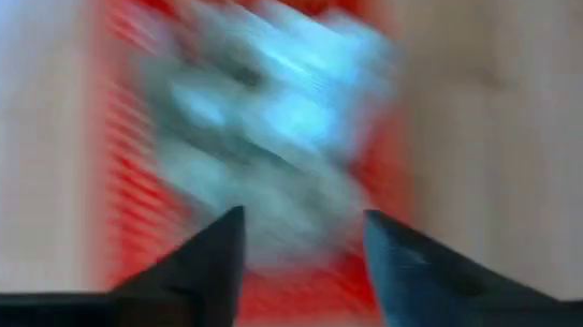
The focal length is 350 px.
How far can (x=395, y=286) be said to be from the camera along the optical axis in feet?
0.282

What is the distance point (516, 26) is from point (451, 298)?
190mm

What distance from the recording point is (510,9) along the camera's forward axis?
0.643ft

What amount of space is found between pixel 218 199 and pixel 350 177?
0.216 ft

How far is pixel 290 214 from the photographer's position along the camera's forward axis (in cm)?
16.9

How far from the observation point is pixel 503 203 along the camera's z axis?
0.591 ft

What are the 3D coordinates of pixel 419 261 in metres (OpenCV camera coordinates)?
(0.027, 0.021, 0.075)

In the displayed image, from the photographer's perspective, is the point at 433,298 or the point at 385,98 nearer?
the point at 433,298

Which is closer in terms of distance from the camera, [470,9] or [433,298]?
[433,298]

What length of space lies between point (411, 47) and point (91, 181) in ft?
0.624

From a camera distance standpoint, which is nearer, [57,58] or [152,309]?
[152,309]

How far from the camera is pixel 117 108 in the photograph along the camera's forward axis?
7.33 inches

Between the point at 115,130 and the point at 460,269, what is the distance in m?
0.176

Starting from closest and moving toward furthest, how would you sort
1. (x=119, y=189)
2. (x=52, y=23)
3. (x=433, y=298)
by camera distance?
(x=433, y=298), (x=119, y=189), (x=52, y=23)

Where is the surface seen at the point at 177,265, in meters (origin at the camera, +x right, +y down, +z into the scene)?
(-0.023, 0.020, 0.068)

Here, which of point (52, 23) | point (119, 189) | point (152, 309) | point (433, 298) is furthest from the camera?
point (52, 23)

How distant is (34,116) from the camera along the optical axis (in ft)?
0.626

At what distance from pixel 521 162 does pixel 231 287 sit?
0.169 m

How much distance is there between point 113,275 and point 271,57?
138 mm

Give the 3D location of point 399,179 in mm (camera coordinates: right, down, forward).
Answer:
(56, 8, 183)

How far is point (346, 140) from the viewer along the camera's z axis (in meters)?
0.173

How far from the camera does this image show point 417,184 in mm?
182

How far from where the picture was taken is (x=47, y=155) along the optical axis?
188 millimetres
